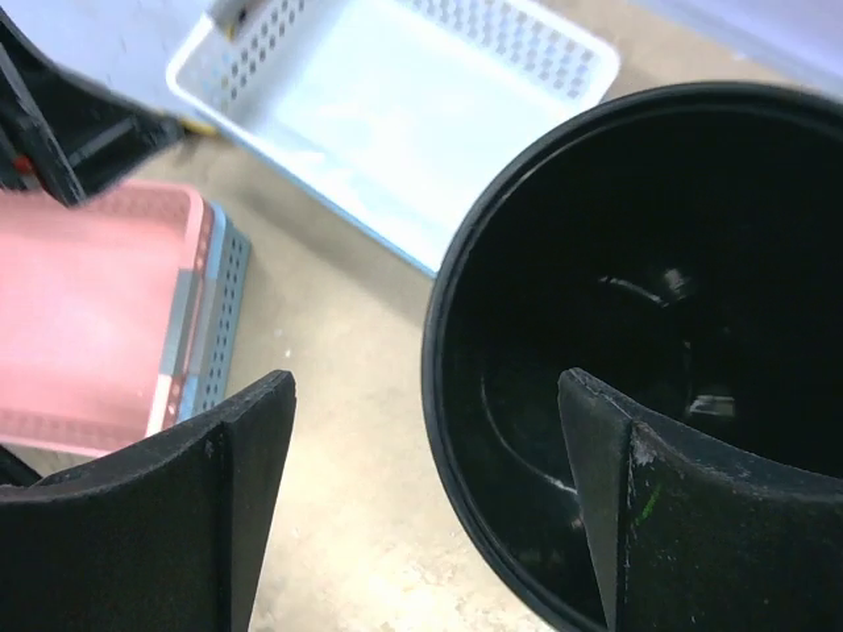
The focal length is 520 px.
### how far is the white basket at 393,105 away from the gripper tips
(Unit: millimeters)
The white basket at 393,105 is 394mm away.

